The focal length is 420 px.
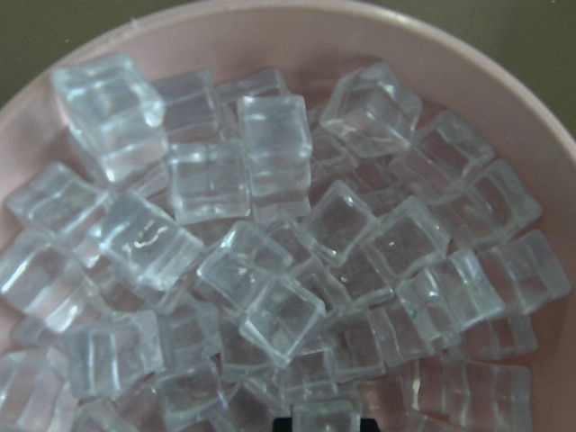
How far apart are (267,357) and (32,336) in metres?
0.081

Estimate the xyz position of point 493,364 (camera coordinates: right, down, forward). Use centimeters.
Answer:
(7.2, 5.3, 14.7)

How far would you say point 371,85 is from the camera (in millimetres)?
131

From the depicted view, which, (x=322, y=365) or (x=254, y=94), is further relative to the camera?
(x=322, y=365)

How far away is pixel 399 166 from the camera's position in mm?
145

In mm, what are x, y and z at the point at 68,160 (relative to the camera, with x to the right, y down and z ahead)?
(-71, -17, 134)

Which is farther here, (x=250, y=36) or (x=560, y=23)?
(x=560, y=23)

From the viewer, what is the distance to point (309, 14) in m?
0.115

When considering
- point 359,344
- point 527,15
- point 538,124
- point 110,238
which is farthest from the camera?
point 527,15

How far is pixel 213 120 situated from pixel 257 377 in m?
0.097

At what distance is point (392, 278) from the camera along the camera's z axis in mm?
152

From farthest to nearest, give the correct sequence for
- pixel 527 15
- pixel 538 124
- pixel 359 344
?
pixel 527 15, pixel 359 344, pixel 538 124

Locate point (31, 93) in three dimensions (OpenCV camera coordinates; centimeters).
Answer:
(-7.0, -3.3, 11.3)

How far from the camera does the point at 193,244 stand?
14.5cm

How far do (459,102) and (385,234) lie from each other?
5.1 cm

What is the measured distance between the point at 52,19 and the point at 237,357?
192mm

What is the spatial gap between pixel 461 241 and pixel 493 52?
0.418 ft

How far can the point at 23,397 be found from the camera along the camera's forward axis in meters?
0.134

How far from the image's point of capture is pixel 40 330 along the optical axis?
0.455 feet

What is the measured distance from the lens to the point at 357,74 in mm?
131

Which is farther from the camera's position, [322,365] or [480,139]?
[322,365]

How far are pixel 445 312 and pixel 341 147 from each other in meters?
0.068

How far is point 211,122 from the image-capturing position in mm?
138
